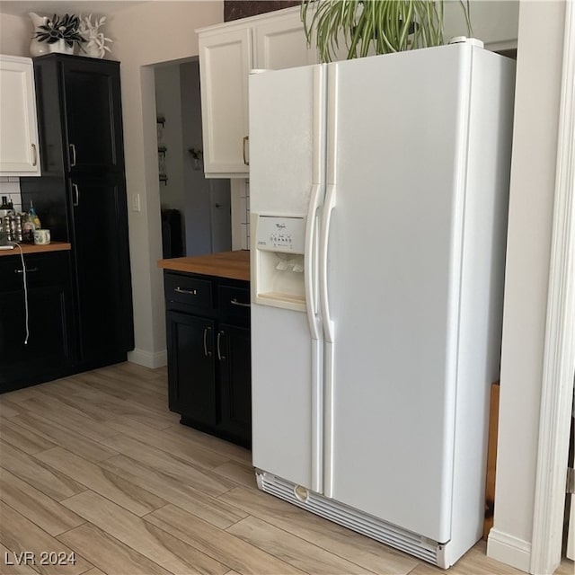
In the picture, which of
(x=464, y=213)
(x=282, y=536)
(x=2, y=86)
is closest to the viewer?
(x=464, y=213)

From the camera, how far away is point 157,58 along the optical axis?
409 cm

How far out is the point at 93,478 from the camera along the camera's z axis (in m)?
2.92

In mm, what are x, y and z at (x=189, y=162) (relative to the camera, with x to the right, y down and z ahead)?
(-955, -1217, 6211)

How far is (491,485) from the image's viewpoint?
2.34 metres

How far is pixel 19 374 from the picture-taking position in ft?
13.3

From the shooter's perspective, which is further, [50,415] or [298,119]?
[50,415]

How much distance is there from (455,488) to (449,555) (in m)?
0.24

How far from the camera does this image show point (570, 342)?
6.79ft

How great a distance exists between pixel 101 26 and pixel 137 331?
212 centimetres

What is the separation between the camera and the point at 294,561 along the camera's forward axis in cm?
227

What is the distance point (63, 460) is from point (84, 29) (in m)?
2.77

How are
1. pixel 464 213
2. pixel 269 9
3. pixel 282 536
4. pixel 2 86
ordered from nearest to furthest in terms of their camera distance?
pixel 464 213 < pixel 282 536 < pixel 269 9 < pixel 2 86

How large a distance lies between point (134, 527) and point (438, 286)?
1.51 m

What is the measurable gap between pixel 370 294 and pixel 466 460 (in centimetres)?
67

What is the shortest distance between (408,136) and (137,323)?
10.0 feet

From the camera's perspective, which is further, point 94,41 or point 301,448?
point 94,41

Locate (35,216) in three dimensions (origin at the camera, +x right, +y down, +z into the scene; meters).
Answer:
(-1.67, -0.47, 4.23)

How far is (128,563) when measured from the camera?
7.47 feet

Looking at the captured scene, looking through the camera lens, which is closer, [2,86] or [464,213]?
[464,213]

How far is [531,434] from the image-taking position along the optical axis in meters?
2.17

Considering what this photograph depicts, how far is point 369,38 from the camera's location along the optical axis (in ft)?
7.70

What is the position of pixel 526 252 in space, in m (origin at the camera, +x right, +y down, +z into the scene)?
(0.78, -0.11, 2.10)
